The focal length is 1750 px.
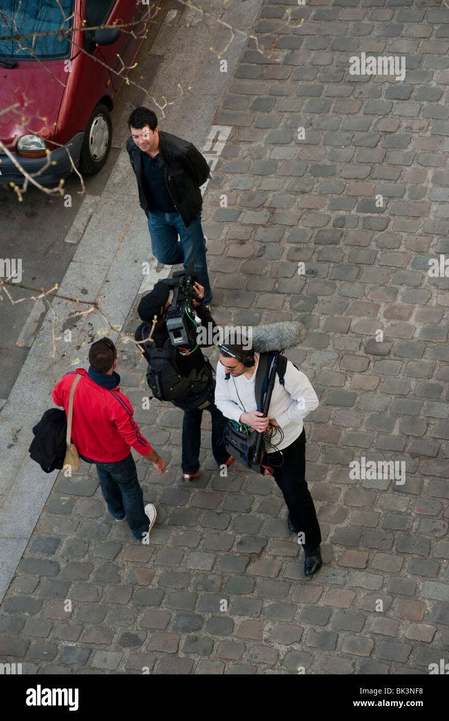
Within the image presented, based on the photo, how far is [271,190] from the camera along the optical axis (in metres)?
18.3

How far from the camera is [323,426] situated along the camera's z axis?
14.7m

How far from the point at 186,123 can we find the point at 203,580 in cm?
785

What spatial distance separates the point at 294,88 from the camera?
786 inches

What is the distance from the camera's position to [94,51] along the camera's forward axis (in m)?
18.5

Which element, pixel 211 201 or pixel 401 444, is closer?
pixel 401 444

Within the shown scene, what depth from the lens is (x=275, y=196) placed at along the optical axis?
59.5 feet

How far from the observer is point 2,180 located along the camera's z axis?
18.3 meters

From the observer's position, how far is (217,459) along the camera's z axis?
14.6 meters

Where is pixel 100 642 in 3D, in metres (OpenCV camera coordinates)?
(-0.93, 2.11, 13.08)

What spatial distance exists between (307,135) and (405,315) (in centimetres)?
386

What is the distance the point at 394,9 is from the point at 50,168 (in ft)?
17.3

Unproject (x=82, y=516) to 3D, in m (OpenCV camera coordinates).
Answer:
(-1.18, 1.30, 14.54)

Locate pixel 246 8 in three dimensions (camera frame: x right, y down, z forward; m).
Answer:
(0.27, -4.34, 21.55)

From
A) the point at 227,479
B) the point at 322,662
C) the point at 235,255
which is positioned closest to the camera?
the point at 322,662

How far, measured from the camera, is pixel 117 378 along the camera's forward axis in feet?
39.5

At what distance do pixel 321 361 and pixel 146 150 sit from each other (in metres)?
2.57

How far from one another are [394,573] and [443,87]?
25.5 ft

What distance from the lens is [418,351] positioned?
15328mm

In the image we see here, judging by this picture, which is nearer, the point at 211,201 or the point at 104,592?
the point at 104,592

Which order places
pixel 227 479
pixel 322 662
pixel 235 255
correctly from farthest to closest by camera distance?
pixel 235 255
pixel 227 479
pixel 322 662

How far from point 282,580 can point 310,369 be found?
2.74 m
